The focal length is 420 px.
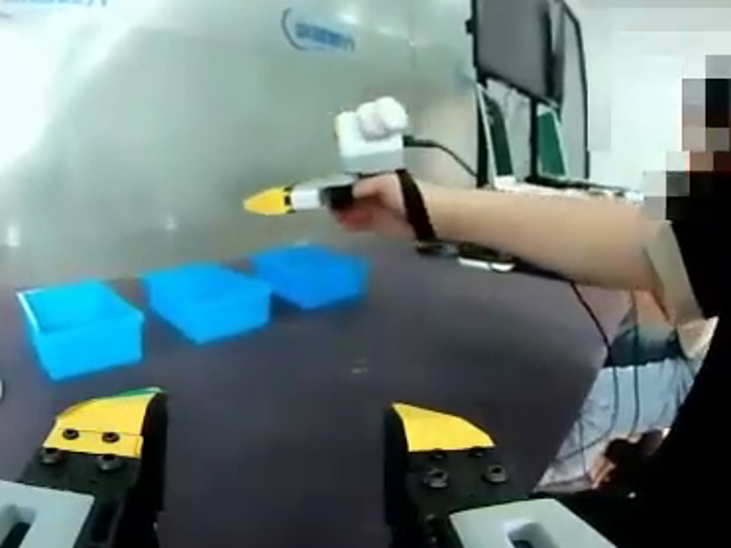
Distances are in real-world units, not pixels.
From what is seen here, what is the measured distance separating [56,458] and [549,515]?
0.333 ft

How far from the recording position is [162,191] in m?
0.692

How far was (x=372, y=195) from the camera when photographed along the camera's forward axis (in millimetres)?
421

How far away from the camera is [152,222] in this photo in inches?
27.24

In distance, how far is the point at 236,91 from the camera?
75.8 cm

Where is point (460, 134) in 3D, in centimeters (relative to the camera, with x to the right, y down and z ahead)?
(36.6, -49.8, 145.4)

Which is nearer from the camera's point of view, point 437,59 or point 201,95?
point 201,95

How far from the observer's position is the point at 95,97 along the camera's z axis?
549mm

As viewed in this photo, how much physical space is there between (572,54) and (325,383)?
3.125 metres

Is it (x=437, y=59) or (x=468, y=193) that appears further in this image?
(x=437, y=59)

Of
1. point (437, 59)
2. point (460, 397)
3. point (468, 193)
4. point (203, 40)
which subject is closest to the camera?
point (460, 397)

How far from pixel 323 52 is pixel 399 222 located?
0.682 meters

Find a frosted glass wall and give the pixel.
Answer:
(152, 63)

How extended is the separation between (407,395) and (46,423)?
32.4cm

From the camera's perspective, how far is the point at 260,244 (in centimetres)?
89.4

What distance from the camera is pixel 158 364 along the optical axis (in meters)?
0.391

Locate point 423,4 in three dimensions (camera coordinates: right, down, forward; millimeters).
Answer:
(233, -867, 1166)

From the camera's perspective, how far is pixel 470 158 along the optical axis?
153.9cm
